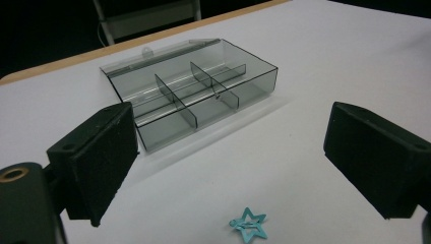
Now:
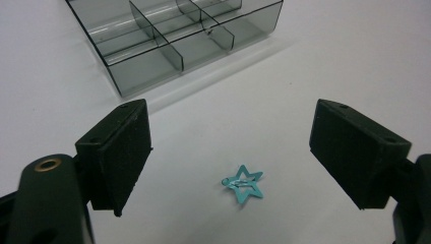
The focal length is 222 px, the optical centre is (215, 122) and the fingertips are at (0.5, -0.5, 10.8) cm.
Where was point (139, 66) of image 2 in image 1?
[162, 126]
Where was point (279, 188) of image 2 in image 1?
[282, 229]
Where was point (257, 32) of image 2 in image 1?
[260, 92]
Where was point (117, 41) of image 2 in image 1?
[144, 106]
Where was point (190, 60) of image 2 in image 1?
[204, 118]
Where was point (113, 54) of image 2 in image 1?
[140, 116]
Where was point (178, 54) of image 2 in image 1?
[193, 115]
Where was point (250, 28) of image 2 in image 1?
[253, 90]
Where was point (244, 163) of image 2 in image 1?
[249, 206]
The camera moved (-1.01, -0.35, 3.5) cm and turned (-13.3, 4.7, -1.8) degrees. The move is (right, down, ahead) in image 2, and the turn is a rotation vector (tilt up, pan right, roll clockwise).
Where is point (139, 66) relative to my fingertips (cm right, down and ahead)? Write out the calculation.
Same point in image 1: (162, 126)
Lens distortion: small
Without the rotation = (162, 126) rotated by (13.3, -4.7, 1.8) degrees = (141, 71)
Shift in y = 71 - 66 = 5 px, too small to triangulate
Depth: about 18.1 cm
Right of the camera = (x - centre x) * depth / focal length = (139 - 215) * 18.1 / 222 = -6.2 cm
Down from the camera = (y - centre y) * depth / focal length = (66 - 122) * 18.1 / 222 = -4.6 cm
Offset = (right, down, depth) - fingertips = (-6.2, -4.6, 18.1) - (0.5, -0.5, 10.8) = (-6.7, -4.1, 7.3) cm
If I closed now, would that point be between the fingertips? no
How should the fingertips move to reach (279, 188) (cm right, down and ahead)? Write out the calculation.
Same point in image 1: (282, 229)
Lens distortion: small
Without the rotation = (282, 229) rotated by (13.3, -4.7, 1.8) degrees = (256, 171)
Shift in x = 256 - 279 = -23 px
Pixels from centre = 256 - 215 = 41 px
Depth = (focal length * move right - pixels from centre * move ahead) / shift = (222 * (-1.01) - 41 * 3.5) / (-23) = (-224.22 - 143.5) / (-23) = -367.72 / (-23) = 16.0 cm
Right of the camera = (x - centre x) * depth / focal length = (279 - 215) * 16.0 / 222 = 4.6 cm
Down from the camera = (y - centre y) * depth / focal length = (188 - 122) * 16.0 / 222 = 4.8 cm
Offset = (right, down, depth) - fingertips = (4.6, 4.8, 16.0) - (0.5, -0.5, 10.8) = (4.1, 5.3, 5.2) cm
If I closed now, would that point be between the fingertips? no
